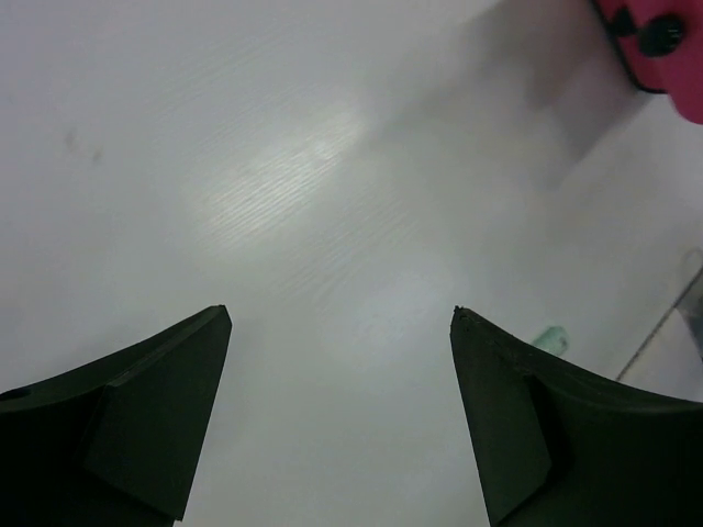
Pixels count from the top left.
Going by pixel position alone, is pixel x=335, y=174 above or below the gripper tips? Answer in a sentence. Pixel x=335, y=174 appears above the gripper tips in the frame.
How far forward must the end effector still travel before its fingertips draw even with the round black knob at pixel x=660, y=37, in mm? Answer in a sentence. The approach depth from the fingertips to the round black knob at pixel x=660, y=37 is about 254 millimetres.
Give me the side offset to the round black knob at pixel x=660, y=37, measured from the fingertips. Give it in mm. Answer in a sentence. The lateral offset of the round black knob at pixel x=660, y=37 from the gripper fingertips is 239 millimetres right.
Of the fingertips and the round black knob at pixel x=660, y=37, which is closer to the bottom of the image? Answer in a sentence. The fingertips are nearer the bottom of the image than the round black knob at pixel x=660, y=37.
